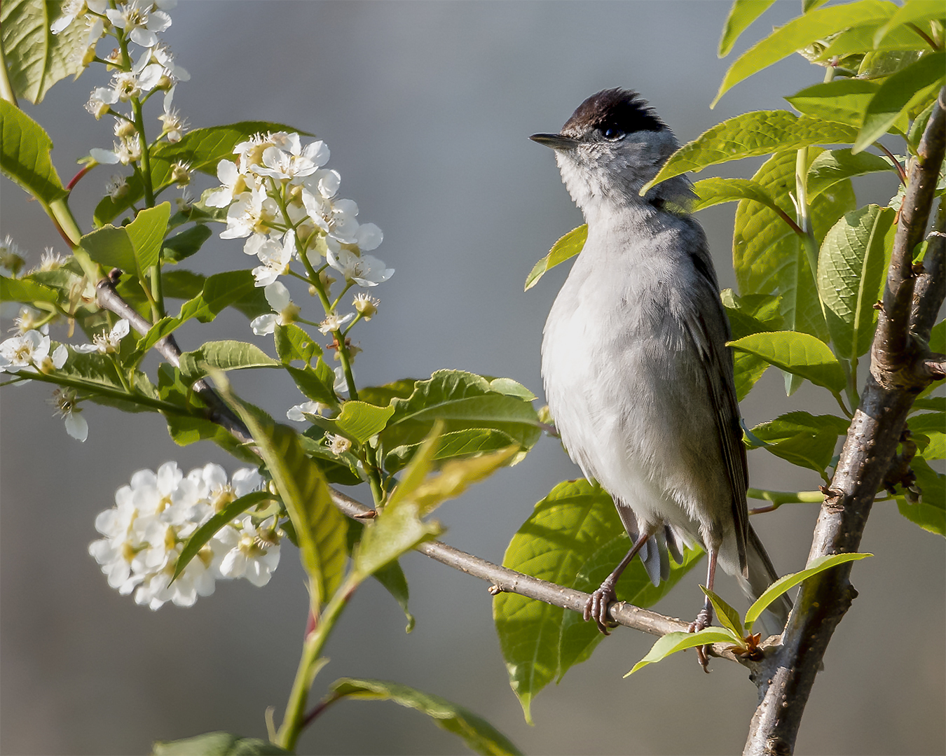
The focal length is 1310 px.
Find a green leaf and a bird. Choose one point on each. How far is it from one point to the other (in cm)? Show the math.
Green leaf: pixel (570, 561), depth ≈ 25.3 cm
Bird: pixel (648, 357), depth ≈ 30.2 cm
Offset across the image ≈ 4.6 cm
Depth offset = 30.2 - 25.3 = 4.9 cm
Straight-line distance = √(offset across the image² + depth offset²) = √(4.6² + 4.9²) = 6.7 cm
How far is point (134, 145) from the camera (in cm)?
24.4
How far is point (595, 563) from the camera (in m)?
0.258
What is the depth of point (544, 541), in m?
0.252
